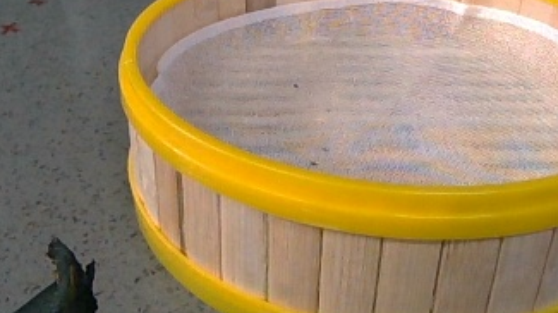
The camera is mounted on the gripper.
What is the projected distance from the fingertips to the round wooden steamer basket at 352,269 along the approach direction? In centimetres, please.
around 8.1 cm
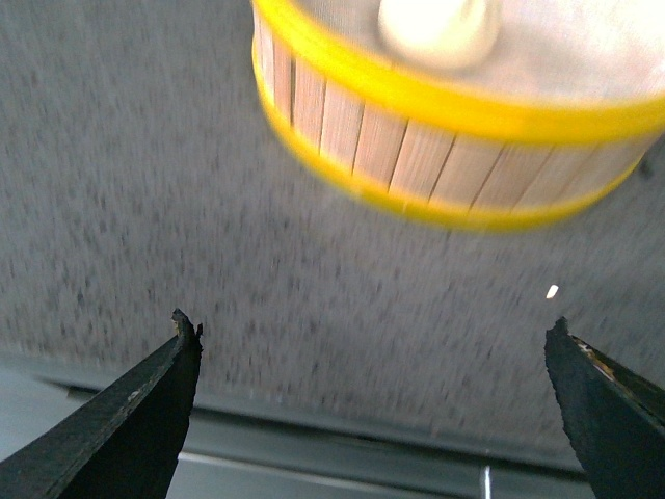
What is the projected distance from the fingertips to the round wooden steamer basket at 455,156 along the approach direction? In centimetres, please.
around 7.7 cm
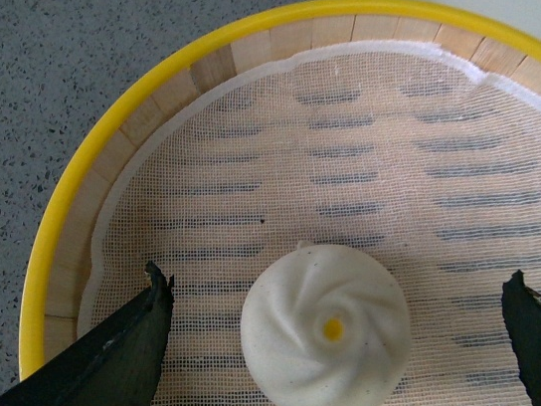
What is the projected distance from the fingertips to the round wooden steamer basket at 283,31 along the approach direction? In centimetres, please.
around 9.0 cm
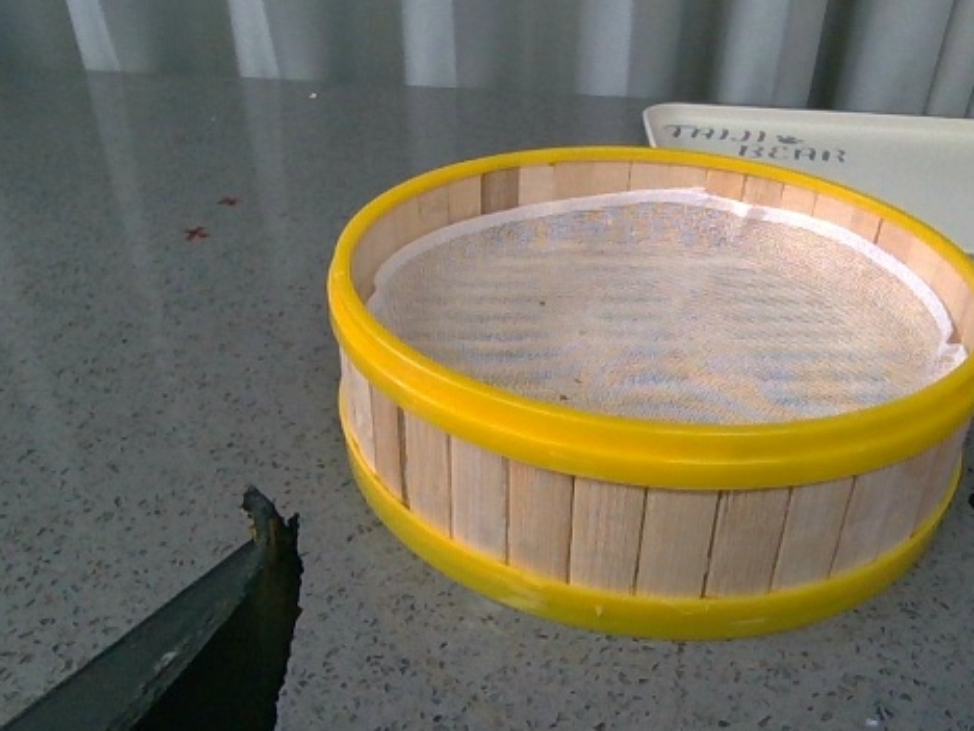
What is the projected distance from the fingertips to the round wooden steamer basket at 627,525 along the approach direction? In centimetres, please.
around 8.0 cm
